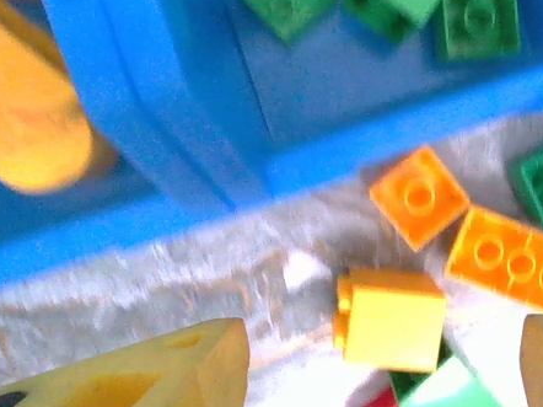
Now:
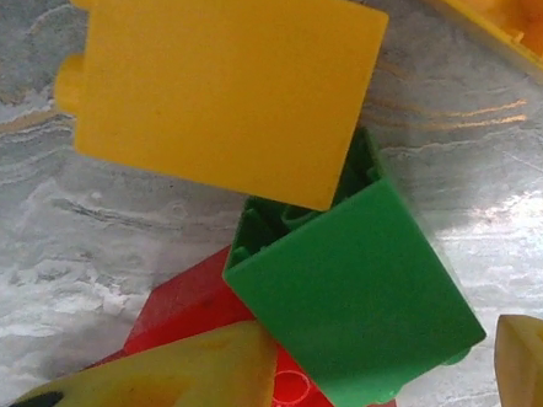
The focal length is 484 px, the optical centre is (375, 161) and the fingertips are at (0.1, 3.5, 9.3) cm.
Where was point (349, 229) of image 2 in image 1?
[444, 379]
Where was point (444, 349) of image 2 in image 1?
out of view
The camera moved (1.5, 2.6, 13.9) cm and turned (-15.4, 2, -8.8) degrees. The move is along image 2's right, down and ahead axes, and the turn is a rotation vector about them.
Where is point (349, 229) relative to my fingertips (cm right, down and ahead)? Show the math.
Match in image 1: (444, 379)
Lens distortion: small
Without the rotation = (444, 379) rotated by (15.4, -2, 8.8) degrees = (400, 242)
Shift in x = 400 - 349 = 51 px
Pixels from centre = 400 - 375 = 25 px
Depth = (focal length * move right - pixels from centre * move ahead) / shift = (484 * 1.5 - 25 * 13.9) / 51 = (726 - 347.5) / 51 = 378.5 / 51 = 7.4 cm
Right of the camera = (x - centre x) * depth / focal length = (349 - 375) * 7.4 / 484 = -0.4 cm
Down from the camera = (y - centre y) * depth / focal length = (229 - 161) * 7.4 / 484 = 1.0 cm
Offset = (right, down, depth) - fingertips = (-0.4, 1.0, 7.4) - (0.1, 3.5, 9.3) = (-0.5, -2.5, -1.9) cm
Is that point where the fingertips would close? no
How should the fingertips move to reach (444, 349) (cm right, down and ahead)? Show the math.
Match in image 1: out of view, so can't triangulate
Depth by eye ≈ 8.8 cm
Right of the camera = (x - centre x) * depth / focal length = (444 - 375) * 8.8 / 484 = 1.3 cm
Down from the camera = (y - centre y) * depth / focal length = (349 - 161) * 8.8 / 484 = 3.4 cm
Offset = (right, down, depth) - fingertips = (1.3, 3.4, 8.8) - (0.1, 3.5, 9.3) = (1.2, -0.1, -0.5) cm
Is that point where the fingertips would close? yes
